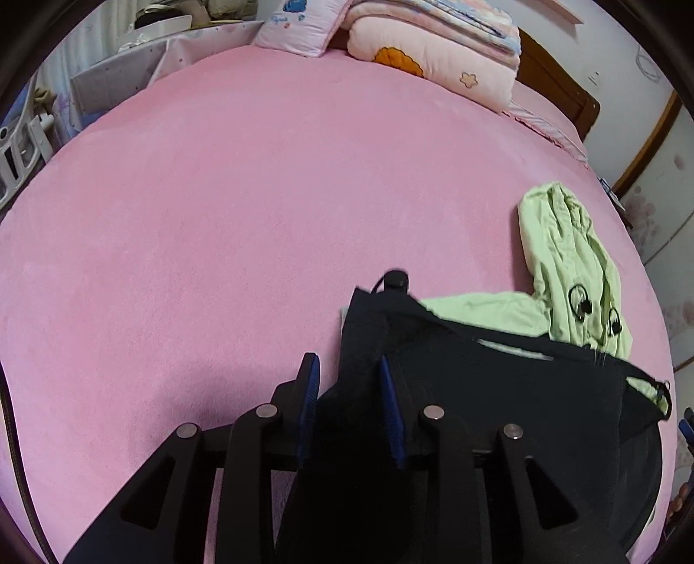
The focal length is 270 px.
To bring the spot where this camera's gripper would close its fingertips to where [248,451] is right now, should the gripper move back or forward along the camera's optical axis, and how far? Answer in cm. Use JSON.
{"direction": "back", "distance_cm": 7.2}

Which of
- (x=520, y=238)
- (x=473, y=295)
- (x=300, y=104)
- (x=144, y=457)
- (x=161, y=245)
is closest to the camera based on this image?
(x=144, y=457)

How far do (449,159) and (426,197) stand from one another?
131 mm

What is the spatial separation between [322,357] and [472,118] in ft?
2.276

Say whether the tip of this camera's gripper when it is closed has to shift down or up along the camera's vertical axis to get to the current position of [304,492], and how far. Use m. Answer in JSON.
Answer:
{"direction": "down", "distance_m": 0.067}

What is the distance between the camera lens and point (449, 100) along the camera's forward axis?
56.5 centimetres

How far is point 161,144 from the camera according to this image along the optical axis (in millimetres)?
234

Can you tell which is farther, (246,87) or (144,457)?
(246,87)

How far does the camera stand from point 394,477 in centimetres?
11.4

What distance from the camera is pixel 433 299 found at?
19.2 cm

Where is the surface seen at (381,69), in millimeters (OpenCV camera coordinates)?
(109, -686, 596)

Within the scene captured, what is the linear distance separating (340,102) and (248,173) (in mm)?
265

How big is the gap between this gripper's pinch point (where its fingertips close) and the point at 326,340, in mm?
34

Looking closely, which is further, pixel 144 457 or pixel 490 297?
pixel 490 297

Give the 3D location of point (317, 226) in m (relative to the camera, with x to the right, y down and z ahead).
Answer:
(-0.022, -0.054, 0.207)

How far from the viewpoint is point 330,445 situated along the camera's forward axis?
11.9 centimetres

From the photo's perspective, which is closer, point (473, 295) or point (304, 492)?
point (304, 492)

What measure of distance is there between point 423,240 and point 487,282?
7.0cm

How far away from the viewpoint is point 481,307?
0.193m

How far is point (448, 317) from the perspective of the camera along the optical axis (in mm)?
185

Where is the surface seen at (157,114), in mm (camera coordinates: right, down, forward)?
(-305, -292, 277)

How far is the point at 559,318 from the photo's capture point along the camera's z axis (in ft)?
0.643

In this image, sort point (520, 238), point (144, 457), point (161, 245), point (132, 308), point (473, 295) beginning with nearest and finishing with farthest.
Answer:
1. point (144, 457)
2. point (132, 308)
3. point (161, 245)
4. point (473, 295)
5. point (520, 238)

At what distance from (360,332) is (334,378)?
1.24 inches

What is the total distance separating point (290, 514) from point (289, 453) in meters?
0.084

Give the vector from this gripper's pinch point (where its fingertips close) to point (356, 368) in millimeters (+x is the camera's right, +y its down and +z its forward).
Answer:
(6, 4, 6)

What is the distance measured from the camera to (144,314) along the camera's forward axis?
0.139 meters
